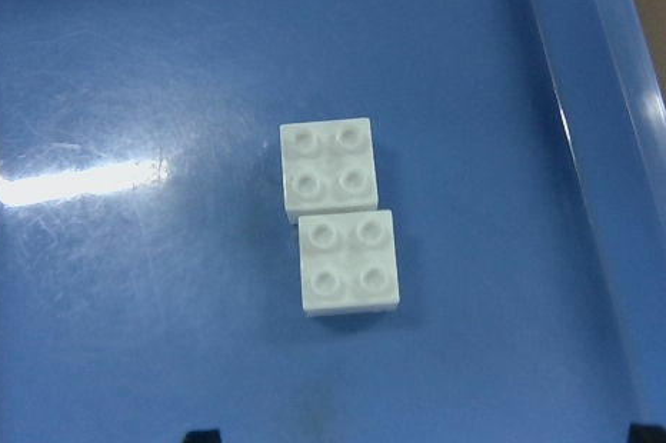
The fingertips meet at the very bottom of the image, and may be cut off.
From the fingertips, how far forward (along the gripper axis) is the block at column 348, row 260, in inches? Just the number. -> 2.6
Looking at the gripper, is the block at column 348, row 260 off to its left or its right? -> left
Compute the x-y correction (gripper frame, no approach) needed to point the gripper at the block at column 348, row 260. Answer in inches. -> 0.8 left / 1.2 up
